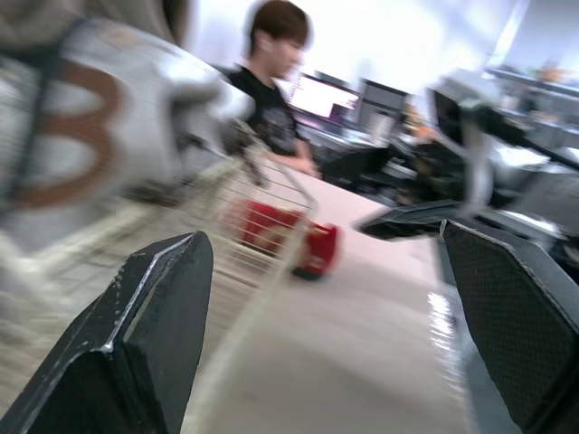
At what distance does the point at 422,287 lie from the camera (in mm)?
488

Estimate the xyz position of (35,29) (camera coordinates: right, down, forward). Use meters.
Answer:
(-0.104, -0.077, 0.147)

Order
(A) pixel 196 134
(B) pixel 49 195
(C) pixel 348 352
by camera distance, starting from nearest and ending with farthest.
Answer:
(B) pixel 49 195 < (A) pixel 196 134 < (C) pixel 348 352

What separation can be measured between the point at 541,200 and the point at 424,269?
28.8 cm

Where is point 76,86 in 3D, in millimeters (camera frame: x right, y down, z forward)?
(-87, -54, 147)

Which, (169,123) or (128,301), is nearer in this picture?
(128,301)

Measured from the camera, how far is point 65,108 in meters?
0.145

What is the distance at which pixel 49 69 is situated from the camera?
0.483 feet

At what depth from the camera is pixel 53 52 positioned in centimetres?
14.9

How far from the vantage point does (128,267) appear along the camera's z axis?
7.0cm

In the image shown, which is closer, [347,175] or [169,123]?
[169,123]

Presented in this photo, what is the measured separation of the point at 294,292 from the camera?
1.282ft

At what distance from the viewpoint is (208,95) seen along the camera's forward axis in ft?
0.594

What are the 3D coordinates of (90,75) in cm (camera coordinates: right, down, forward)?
(-8.3, -5.9, 14.9)

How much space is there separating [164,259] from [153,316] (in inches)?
0.57

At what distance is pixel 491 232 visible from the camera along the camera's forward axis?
0.080 meters

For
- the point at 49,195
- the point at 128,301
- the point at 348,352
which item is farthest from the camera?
the point at 348,352

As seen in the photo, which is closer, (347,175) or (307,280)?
(347,175)

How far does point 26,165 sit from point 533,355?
175 millimetres

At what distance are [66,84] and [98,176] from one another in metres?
0.040

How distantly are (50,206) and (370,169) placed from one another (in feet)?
0.711

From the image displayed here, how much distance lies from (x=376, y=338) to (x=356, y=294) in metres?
0.071

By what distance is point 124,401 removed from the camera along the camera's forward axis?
0.192ft
